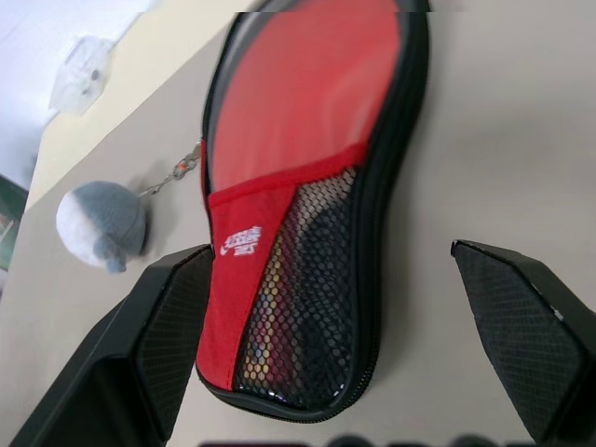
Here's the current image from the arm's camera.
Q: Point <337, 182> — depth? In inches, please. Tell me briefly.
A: Looking through the camera, point <337, 182> is about 7.3 inches away.
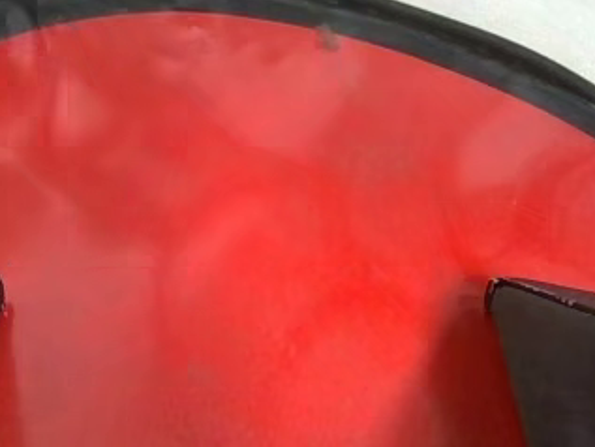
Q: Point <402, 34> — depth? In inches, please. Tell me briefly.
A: Looking through the camera, point <402, 34> is about 5.7 inches away.
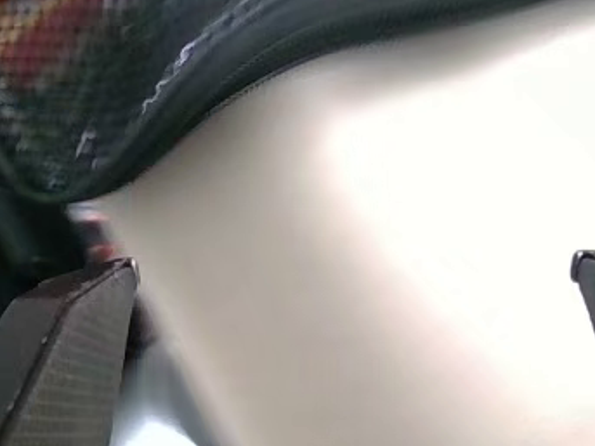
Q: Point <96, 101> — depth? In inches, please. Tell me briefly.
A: Looking through the camera, point <96, 101> is about 7.2 inches away.
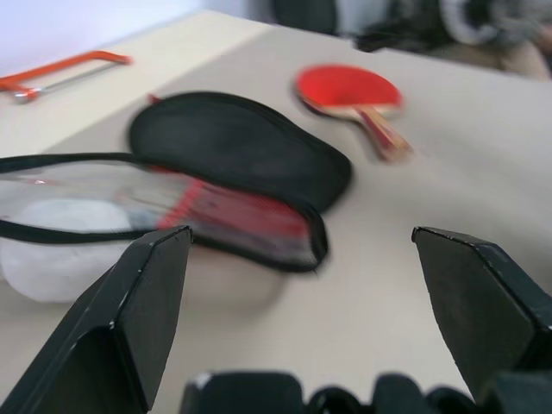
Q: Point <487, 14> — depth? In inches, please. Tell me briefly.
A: Looking through the camera, point <487, 14> is about 10.9 inches away.
